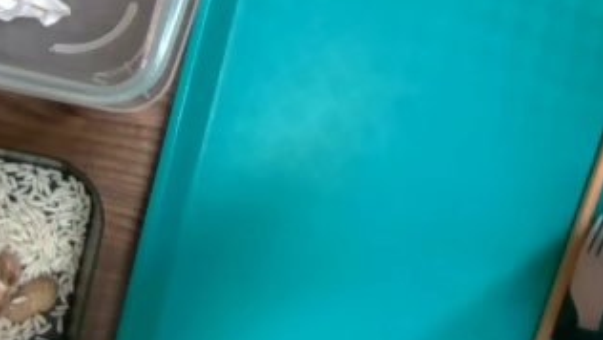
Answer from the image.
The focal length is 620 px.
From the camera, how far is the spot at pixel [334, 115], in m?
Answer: That's 0.300 meters.
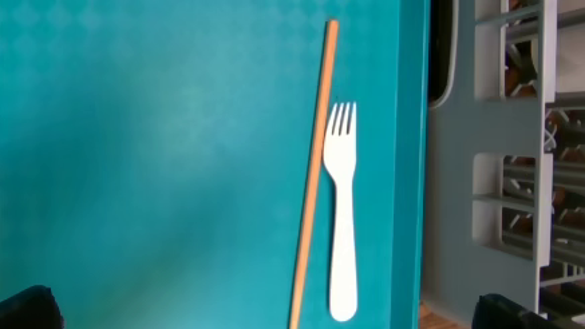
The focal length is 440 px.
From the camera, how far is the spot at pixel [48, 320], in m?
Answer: That's 0.090 meters.
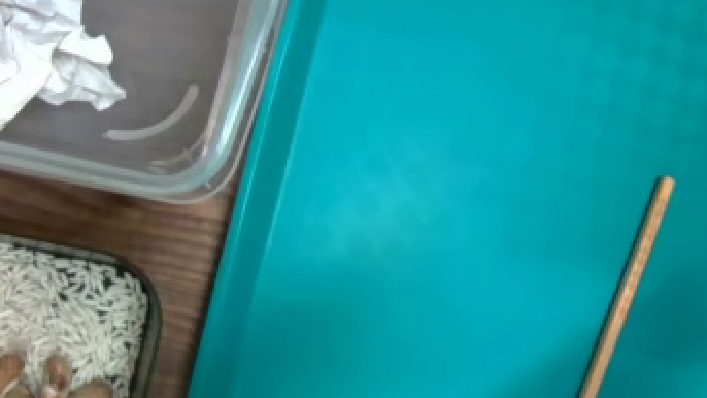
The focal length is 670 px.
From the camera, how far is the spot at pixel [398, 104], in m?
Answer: That's 0.301 meters.
